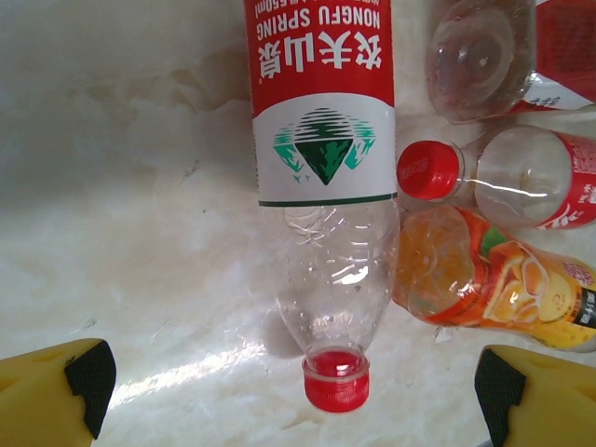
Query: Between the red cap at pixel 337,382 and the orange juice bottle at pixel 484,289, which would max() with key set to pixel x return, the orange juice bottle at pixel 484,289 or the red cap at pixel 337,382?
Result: the orange juice bottle
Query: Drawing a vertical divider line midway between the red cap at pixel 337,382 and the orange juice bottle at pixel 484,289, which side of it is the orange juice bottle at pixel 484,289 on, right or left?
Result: right
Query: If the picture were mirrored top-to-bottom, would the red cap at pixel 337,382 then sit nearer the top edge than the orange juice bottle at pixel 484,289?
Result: yes
